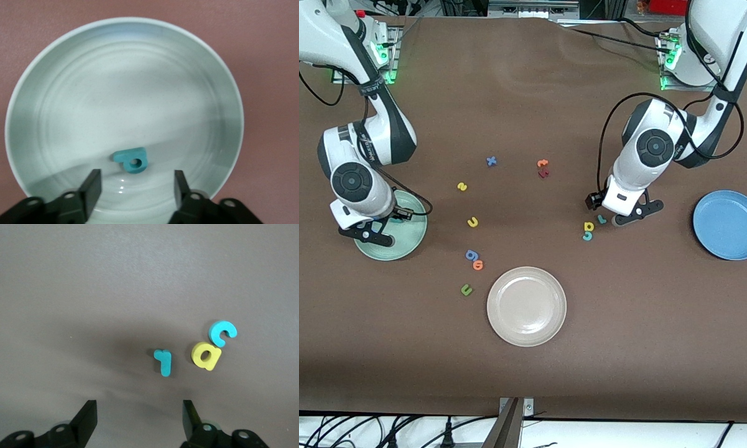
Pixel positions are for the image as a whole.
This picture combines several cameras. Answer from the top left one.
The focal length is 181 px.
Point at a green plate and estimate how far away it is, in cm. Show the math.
Pixel: (56, 93)
Endpoints: (5, 120), (243, 120)
Size in the image = 243 - 5 = 238 px
Physical size ≈ 19.2 cm
Distance = focal length × physical size / size in the image = 181 × 19.2 / 238 = 14.6 cm
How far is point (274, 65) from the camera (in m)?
0.185
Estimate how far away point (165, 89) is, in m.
0.167
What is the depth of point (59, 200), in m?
0.109
